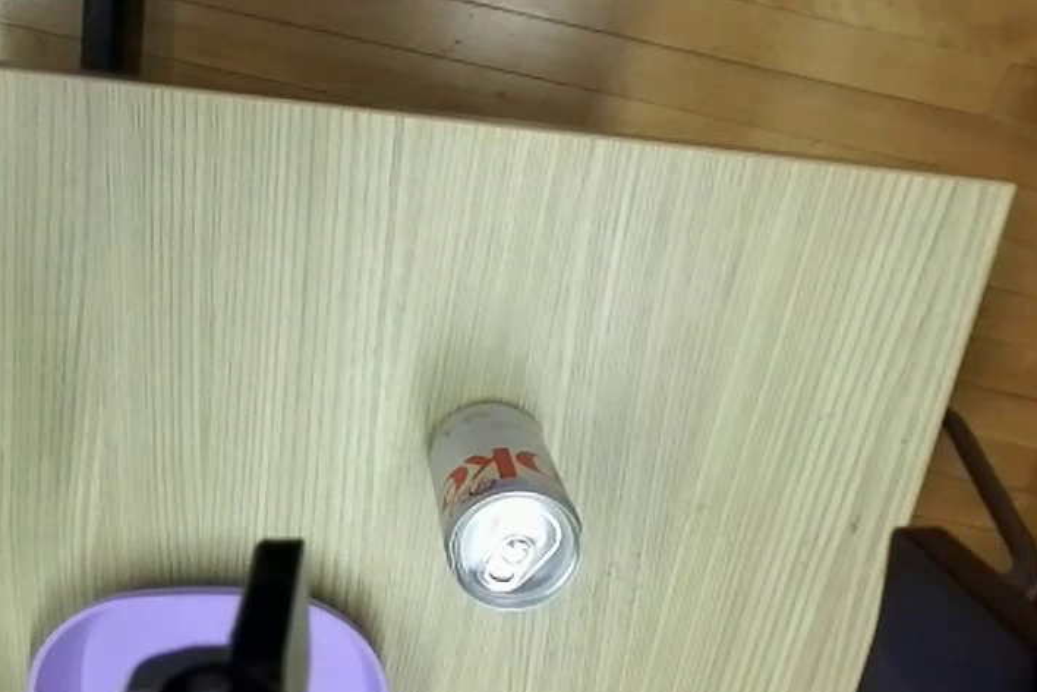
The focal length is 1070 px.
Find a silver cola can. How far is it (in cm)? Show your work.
Pixel: (506, 509)
Opposite edges: (440, 517), (566, 492)
Apparent size = sqrt((566 - 440)**2 + (517 - 492)**2) = 128 px
True size ~ 5.2 cm
Distance = focal length * true size / apparent size = 1070 * 5.2 / 128 = 43.5 cm
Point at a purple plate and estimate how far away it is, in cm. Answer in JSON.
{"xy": [134, 626], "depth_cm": 55.8}
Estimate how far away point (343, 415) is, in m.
0.52
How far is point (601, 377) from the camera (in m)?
0.51
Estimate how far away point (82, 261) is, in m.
0.49
